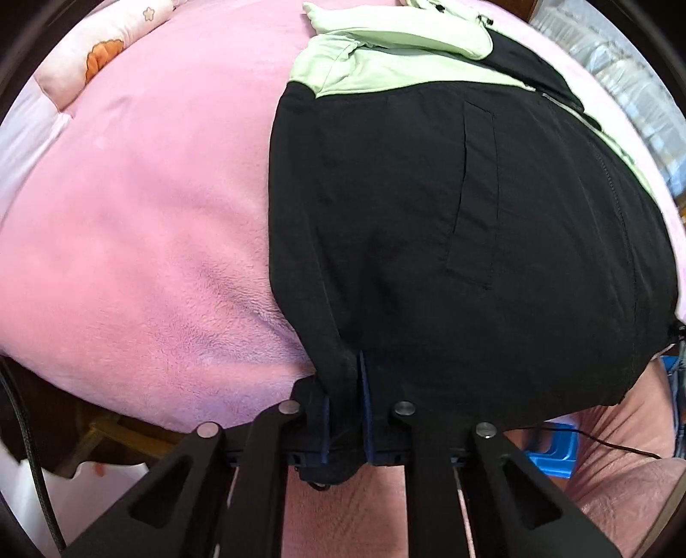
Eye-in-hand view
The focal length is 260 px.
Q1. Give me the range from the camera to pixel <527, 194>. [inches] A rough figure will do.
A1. 6 in

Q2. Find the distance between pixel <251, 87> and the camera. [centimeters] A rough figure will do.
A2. 16 cm

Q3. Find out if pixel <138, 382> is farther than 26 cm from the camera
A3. no

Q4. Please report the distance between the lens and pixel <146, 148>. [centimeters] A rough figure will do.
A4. 14 cm

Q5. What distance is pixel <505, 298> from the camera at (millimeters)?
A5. 134 mm

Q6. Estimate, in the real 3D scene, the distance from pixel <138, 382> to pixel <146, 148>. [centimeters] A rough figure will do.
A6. 17 cm

